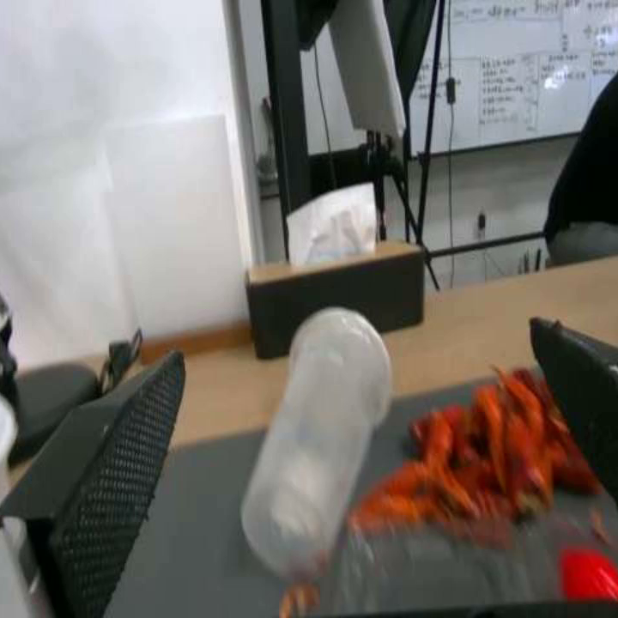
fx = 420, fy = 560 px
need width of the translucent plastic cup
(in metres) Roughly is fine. roughly 0.08 m
